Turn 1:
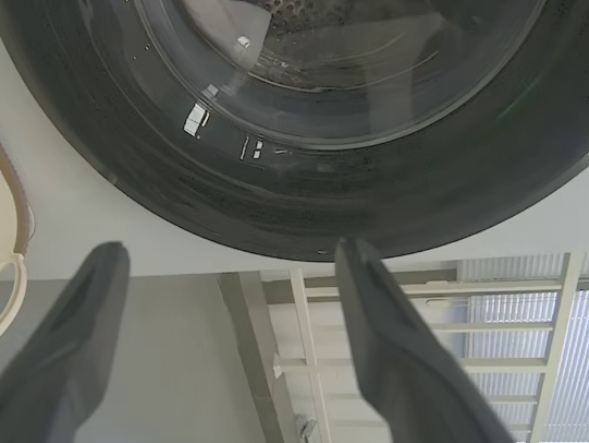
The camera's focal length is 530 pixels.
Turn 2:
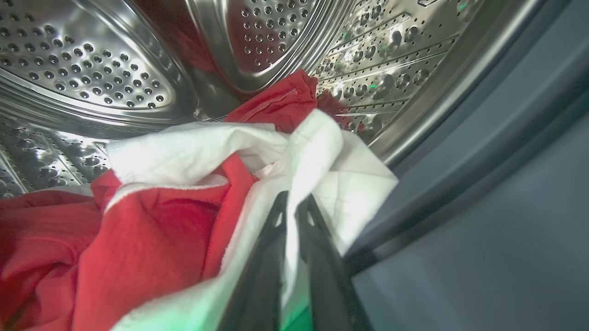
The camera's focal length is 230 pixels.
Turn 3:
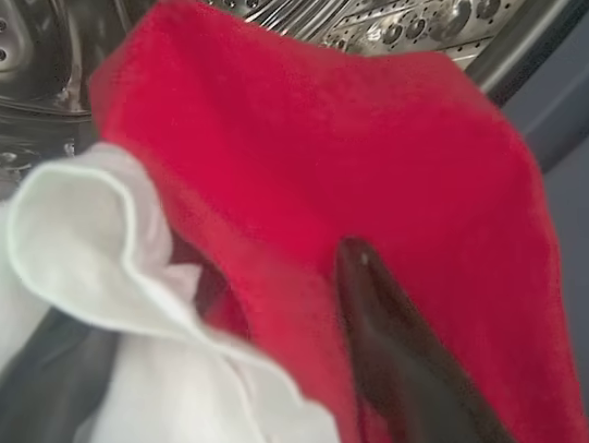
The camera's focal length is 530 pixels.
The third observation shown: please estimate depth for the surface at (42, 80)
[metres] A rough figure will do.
0.37 meters
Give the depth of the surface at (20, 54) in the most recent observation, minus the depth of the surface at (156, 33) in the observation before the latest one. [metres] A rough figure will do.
0.09 meters
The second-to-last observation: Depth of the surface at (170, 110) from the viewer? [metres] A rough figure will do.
0.33 meters
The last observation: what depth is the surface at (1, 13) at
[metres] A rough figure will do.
0.34 meters
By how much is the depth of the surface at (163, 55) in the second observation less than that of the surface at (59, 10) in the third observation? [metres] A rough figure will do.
0.06 meters
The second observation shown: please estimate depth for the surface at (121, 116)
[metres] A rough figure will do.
0.30 meters
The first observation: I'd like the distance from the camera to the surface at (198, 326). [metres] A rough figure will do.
1.48 meters
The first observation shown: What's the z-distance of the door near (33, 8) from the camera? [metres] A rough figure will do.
0.36 meters
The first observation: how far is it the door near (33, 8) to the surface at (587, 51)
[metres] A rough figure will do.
0.39 meters
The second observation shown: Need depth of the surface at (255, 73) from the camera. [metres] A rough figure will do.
0.34 meters
